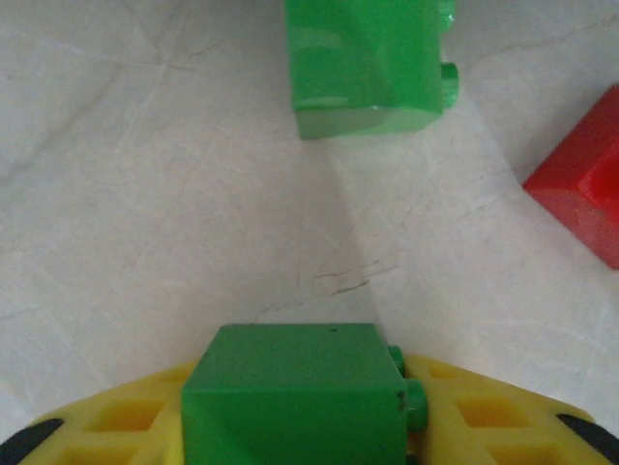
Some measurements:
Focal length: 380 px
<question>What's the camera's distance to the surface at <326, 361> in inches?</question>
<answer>2.9</answer>
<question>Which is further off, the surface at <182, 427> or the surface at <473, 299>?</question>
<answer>surface at <473, 299></answer>
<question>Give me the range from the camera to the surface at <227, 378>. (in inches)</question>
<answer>2.7</answer>
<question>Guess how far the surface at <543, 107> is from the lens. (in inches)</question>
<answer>3.4</answer>
